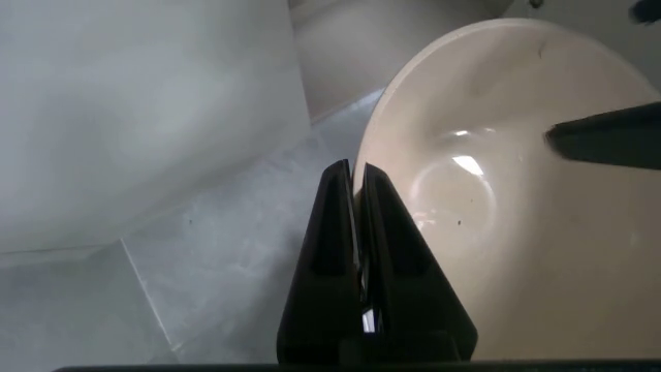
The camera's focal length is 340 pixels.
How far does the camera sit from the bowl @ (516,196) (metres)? 0.170 metres.
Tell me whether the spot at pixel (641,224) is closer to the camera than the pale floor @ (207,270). Yes.
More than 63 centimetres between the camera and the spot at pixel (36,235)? No.
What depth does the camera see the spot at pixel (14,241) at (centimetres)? 32.7 centimetres.
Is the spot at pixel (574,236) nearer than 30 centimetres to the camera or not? Yes.
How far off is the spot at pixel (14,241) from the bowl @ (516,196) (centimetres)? 43.9 centimetres.
